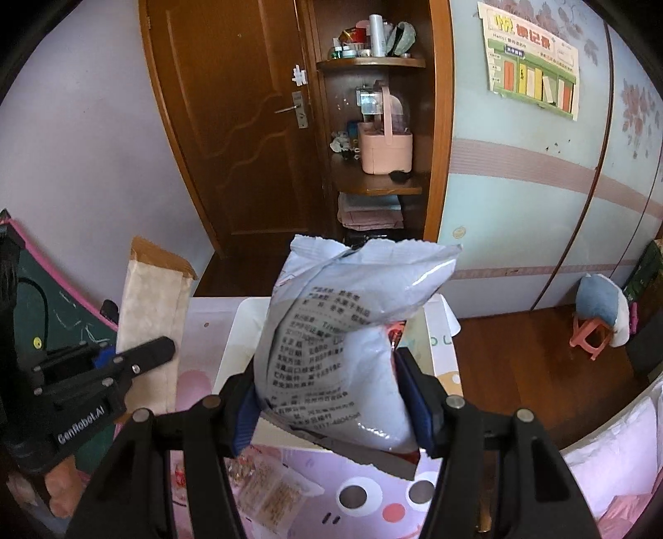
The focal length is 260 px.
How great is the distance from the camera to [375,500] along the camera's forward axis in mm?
259

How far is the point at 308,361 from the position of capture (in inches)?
3.37

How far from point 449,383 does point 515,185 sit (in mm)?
693

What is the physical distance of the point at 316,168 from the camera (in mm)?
1202

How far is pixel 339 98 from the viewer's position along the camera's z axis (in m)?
0.951

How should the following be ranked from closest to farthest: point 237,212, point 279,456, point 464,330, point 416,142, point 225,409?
point 225,409 < point 279,456 < point 416,142 < point 464,330 < point 237,212

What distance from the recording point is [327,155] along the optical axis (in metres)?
1.150

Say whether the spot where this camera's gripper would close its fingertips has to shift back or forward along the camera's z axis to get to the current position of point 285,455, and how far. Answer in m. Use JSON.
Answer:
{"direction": "forward", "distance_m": 0.189}

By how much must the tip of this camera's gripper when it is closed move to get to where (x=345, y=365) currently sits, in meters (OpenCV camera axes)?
(0.003, -0.009, -0.045)

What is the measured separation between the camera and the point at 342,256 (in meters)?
0.103

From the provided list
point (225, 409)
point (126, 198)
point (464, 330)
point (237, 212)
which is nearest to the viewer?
point (225, 409)

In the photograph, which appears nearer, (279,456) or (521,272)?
(279,456)

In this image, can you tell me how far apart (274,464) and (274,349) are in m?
0.307

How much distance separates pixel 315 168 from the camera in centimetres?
120.2

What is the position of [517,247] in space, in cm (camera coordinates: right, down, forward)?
(75.2, -15.3, 82.2)

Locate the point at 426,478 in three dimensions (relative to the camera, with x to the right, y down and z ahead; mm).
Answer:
(137, 280, 270)

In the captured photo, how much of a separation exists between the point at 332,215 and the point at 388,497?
4.445 ft

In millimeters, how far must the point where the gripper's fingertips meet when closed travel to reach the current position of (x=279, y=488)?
269

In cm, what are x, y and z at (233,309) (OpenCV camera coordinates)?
(-21.9, 5.4, 52.9)

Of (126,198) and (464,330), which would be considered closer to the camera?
(126,198)

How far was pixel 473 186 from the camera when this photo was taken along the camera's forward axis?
0.657m

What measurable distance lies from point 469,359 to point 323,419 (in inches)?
47.57

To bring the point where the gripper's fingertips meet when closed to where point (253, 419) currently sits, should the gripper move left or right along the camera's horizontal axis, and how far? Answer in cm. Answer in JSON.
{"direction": "left", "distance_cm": 3.1}

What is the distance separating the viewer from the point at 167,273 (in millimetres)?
152

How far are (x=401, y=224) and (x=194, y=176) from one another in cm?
120.5

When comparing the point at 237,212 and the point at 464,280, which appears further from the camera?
the point at 237,212

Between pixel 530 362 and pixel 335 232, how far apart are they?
134.1 centimetres
